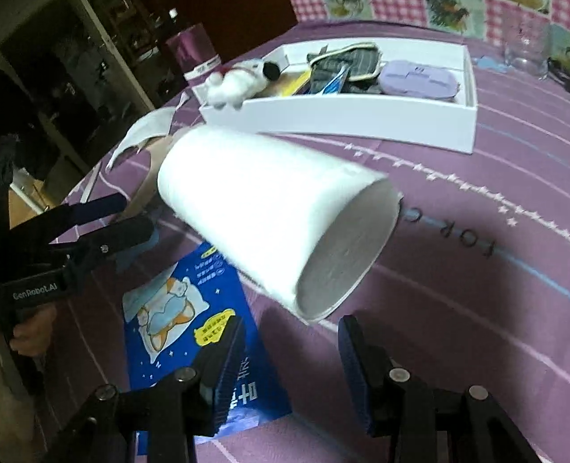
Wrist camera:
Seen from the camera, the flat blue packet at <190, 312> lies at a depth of 6.2 inches.
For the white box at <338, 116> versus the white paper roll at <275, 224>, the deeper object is the white box.
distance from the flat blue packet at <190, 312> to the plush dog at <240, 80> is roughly 8.1 inches
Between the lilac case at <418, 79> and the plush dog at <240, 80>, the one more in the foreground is the lilac case.
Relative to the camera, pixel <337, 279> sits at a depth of 4.7 inches.
